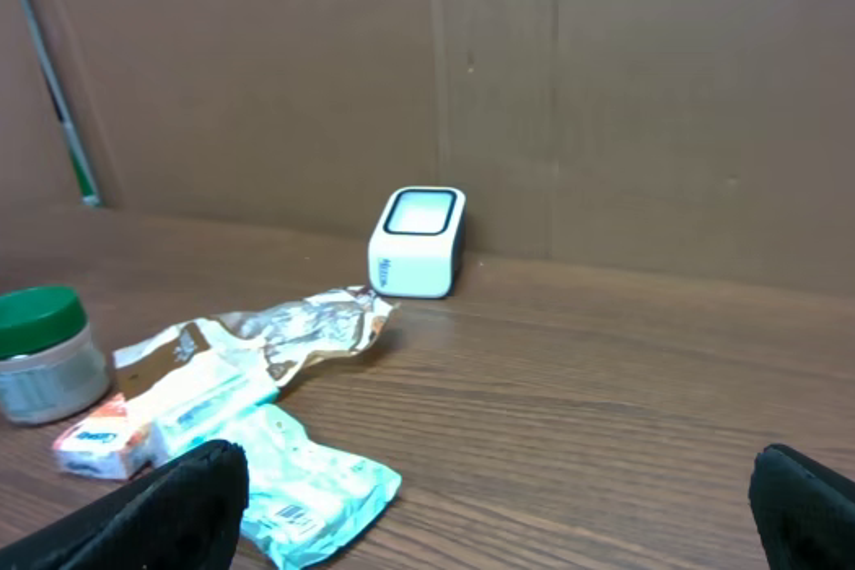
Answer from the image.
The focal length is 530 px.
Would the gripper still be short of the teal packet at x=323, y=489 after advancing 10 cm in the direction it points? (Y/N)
Y

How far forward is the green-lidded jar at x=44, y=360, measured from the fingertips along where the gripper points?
9.3 in

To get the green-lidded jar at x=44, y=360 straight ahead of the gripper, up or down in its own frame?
Down

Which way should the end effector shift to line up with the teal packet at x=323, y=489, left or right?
Left

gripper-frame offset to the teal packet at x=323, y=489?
Left: 4.0 in, down: 6.4 in and forward: 5.8 in

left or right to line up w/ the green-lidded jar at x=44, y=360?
Left

